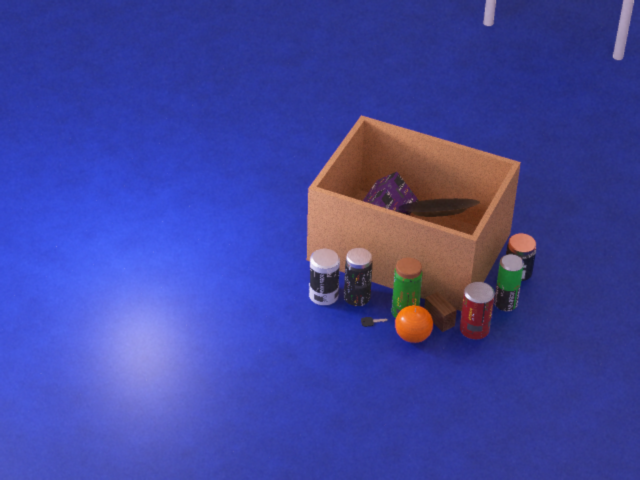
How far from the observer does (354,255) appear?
3313 mm

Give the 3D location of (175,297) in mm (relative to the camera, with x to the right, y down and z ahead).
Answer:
(-329, 131, 3391)

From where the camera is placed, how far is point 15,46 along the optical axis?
410.5 centimetres

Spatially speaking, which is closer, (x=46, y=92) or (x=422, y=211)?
(x=422, y=211)

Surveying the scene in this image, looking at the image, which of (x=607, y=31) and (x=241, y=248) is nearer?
(x=241, y=248)

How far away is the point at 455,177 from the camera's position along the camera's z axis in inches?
138.79

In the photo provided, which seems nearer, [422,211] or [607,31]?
[422,211]

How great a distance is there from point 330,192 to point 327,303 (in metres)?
0.253

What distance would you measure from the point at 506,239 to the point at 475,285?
32.5 cm

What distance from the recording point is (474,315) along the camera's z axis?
3.259 metres

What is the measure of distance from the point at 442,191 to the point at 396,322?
1.424ft

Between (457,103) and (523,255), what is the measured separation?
2.275ft

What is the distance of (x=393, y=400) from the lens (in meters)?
3.175

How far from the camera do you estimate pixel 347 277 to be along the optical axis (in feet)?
10.934

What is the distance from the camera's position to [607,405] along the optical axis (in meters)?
3.178

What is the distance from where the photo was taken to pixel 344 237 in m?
3.392

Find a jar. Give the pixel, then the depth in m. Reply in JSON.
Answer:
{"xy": [406, 284], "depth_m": 3.267}

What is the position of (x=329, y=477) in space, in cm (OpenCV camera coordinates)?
(1.9, 48.1, 301.7)
